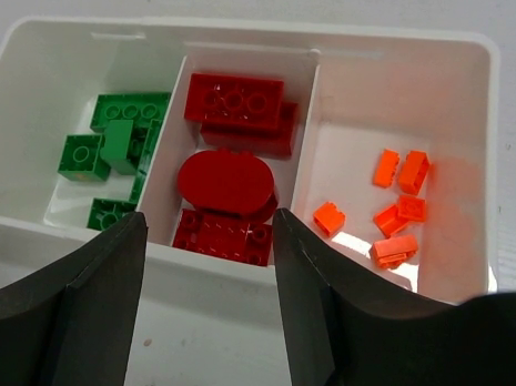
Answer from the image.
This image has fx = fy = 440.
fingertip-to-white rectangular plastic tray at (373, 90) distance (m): 0.170
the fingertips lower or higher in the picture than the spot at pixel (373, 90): lower
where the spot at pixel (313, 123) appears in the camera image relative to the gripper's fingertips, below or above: above
